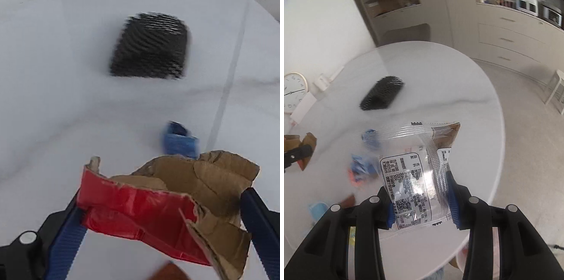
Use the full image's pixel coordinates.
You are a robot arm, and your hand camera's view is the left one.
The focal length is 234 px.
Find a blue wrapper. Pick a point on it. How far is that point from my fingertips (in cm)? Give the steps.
Where the fingertips would meet: pixel (166, 196), depth ≈ 13.1 cm
Blue wrapper: pixel (180, 142), depth ≈ 27.9 cm
Forward = object depth − fingertip depth = 27.9 − 13.1 = 14.8 cm
Right of the fingertips ≈ 1.6 cm
Down from the fingertips ≈ -2.6 cm
Total distance = √(forward² + right² + down²) = √(14.8² + 1.6² + (-2.6)²) = 15.1 cm
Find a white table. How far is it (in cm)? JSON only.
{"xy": [18, 114], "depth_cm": 28.2}
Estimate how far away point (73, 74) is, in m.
0.323
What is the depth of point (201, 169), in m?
0.111
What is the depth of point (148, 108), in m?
0.311
